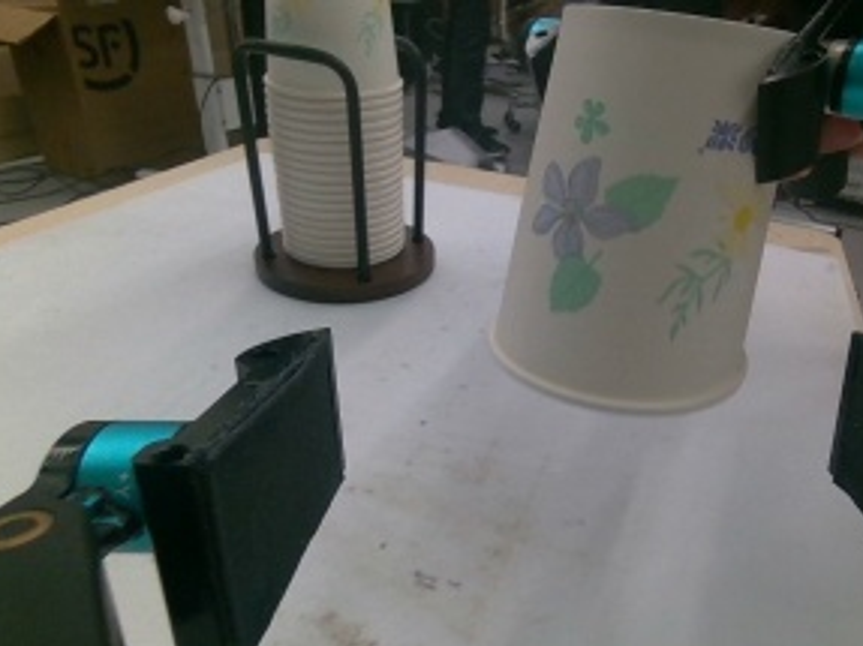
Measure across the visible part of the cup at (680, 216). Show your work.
Actual size ≈ 5.4 cm
Opposite edges: (525, 192), (766, 230)
Size in pixels = √((766 − 525)² + (230 − 192)²) = 244 px
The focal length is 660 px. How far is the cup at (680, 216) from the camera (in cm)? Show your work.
Depth = focal length × actual size ÷ size in pixels = 660 × 5.4 ÷ 244 = 14.6 cm
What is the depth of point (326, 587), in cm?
20.8
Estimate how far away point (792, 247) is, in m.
0.505
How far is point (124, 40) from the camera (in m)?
2.127
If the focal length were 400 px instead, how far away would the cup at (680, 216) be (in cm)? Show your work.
Depth = focal length × actual size ÷ size in pixels = 400 × 5.4 ÷ 244 = 8.9 cm
